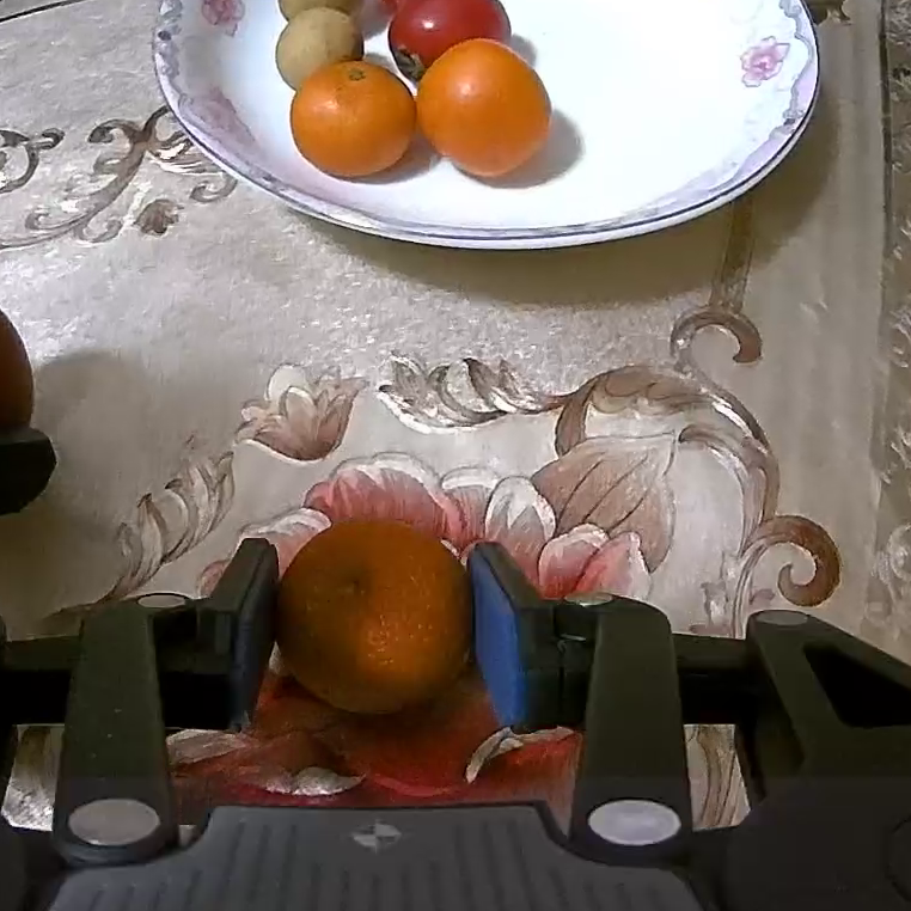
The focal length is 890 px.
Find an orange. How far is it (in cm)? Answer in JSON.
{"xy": [372, 603], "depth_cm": 12.4}
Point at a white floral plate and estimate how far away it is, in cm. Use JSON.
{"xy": [664, 31], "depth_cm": 24.9}
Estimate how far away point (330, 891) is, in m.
0.050
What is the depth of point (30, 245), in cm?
22.9
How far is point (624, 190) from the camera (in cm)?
21.4
